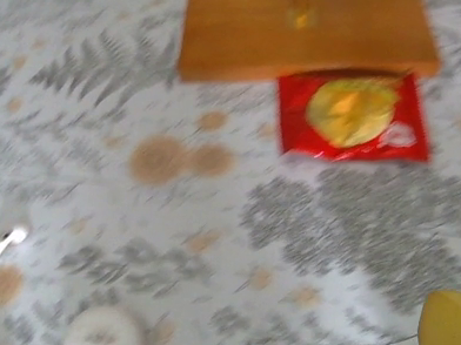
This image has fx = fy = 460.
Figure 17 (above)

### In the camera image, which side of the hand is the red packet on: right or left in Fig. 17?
Right

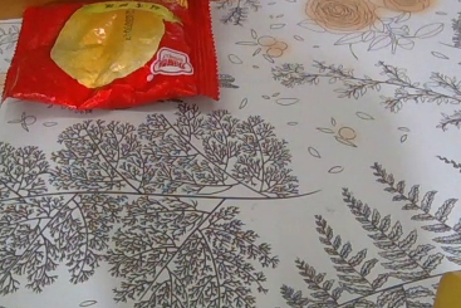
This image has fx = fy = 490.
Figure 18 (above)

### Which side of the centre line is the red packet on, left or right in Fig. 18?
Left

